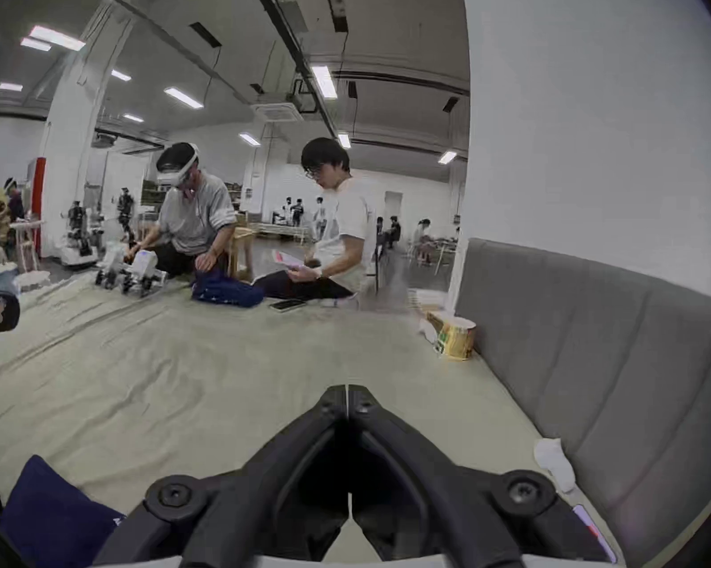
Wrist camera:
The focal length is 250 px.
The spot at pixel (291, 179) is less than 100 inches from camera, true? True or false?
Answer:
False
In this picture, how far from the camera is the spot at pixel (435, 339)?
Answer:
32.7 inches
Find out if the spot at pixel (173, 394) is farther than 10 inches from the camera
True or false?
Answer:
True
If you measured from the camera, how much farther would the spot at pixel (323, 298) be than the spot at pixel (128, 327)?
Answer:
26.3 inches
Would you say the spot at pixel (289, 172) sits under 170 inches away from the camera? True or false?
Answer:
False
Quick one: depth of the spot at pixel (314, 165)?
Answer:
45.9 inches
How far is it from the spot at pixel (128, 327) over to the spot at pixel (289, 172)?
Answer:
349.7 inches
